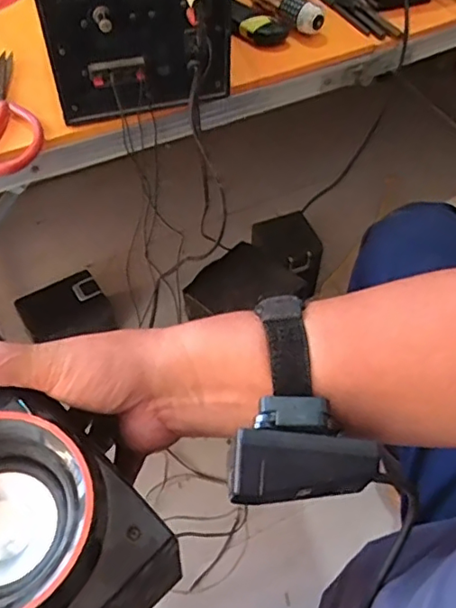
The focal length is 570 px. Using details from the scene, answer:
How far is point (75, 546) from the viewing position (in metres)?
0.262

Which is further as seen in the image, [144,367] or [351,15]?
[351,15]

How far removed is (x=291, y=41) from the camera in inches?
24.92

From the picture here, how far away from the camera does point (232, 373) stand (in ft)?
0.974

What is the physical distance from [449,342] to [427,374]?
0.063 feet

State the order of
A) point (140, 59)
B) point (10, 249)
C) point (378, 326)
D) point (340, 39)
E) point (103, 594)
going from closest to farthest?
point (103, 594) → point (378, 326) → point (140, 59) → point (340, 39) → point (10, 249)

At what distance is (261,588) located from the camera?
770 mm

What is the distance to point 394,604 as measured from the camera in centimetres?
29.6

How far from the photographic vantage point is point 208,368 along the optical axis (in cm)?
29.9

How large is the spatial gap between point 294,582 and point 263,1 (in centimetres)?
73.8

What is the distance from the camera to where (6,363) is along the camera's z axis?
28.9 centimetres

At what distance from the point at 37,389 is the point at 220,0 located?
374mm

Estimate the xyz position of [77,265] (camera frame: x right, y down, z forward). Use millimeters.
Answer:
(-301, -76, 1128)

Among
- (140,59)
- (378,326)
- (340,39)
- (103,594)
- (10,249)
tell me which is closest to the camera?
(103,594)

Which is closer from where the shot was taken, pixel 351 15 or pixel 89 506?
pixel 89 506

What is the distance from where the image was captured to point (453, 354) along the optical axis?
27.2cm

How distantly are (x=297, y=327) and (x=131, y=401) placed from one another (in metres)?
0.098

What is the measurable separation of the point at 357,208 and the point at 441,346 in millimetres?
1025

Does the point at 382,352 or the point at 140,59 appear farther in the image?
the point at 140,59

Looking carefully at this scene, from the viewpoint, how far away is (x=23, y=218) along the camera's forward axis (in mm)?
1119

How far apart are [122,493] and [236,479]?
6.2 centimetres

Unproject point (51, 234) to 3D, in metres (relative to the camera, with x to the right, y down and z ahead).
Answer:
(-0.352, -0.139, 1.128)

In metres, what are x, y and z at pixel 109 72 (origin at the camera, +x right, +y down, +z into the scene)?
(-0.105, -0.205, 0.501)
